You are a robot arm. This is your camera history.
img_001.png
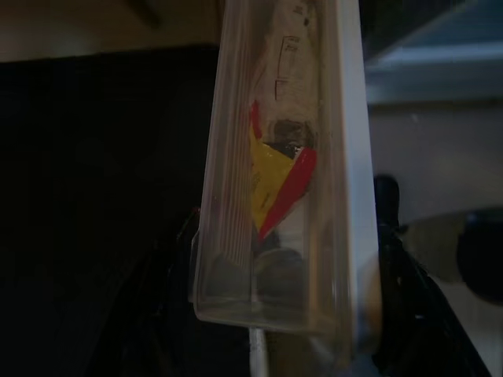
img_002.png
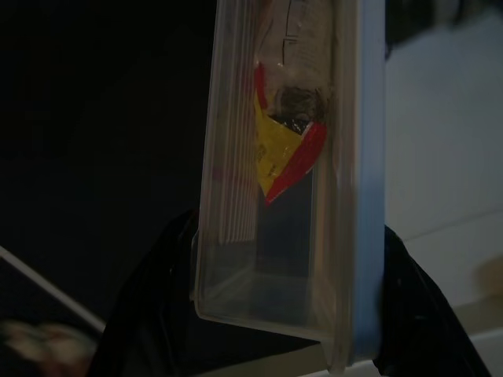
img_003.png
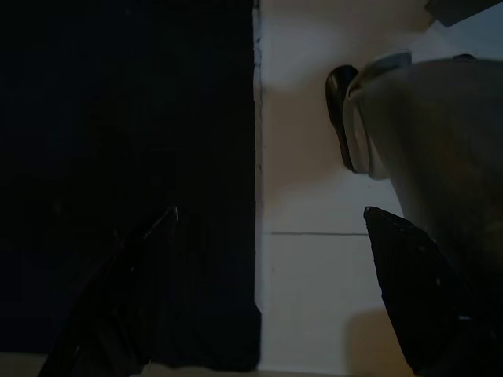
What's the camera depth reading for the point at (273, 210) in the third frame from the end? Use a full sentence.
The camera's distance to the point at (273, 210) in the third frame from the end comes out to 12.0 cm.
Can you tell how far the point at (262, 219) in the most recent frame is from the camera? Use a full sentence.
The depth of the point at (262, 219) in the most recent frame is 61.8 cm.
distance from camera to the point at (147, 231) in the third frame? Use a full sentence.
The camera is separated from the point at (147, 231) in the third frame by 9.0 cm.
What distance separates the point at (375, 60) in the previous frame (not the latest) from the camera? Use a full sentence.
The range from the camera to the point at (375, 60) in the previous frame (not the latest) is 8.8 cm.
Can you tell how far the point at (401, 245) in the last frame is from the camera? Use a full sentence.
The camera is separated from the point at (401, 245) in the last frame by 8.8 cm.
